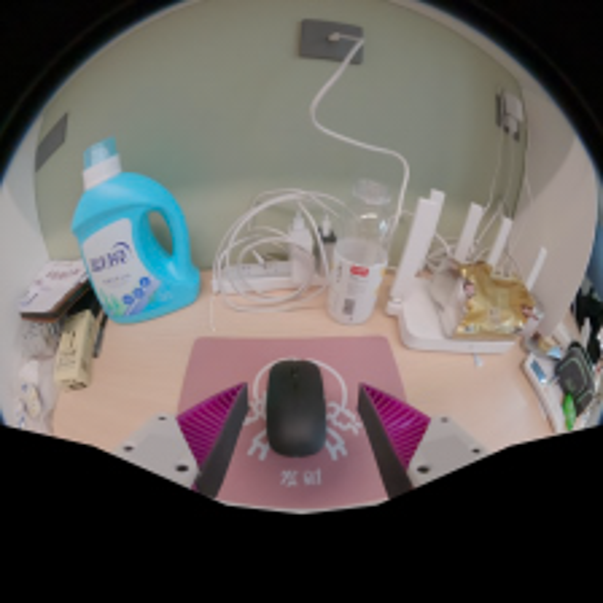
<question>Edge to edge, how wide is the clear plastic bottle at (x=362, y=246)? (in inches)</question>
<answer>2.3 inches or so.</answer>
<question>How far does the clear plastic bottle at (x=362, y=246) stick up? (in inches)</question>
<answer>Its top is 7.1 inches up.</answer>
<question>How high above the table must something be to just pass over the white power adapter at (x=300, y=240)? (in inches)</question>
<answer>Its top is 4.1 inches up.</answer>
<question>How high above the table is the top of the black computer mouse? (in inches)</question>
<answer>It reaches 1.4 inches.</answer>
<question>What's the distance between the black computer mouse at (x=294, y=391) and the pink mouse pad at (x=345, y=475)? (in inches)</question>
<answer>roughly 4.0 inches</answer>
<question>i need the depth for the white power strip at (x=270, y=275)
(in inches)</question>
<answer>13.9 inches, roughly.</answer>
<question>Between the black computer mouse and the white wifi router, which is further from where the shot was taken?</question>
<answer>The white wifi router is the farther one.</answer>
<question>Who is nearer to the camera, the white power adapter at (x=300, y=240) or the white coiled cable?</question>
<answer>Looks like the white power adapter.</answer>
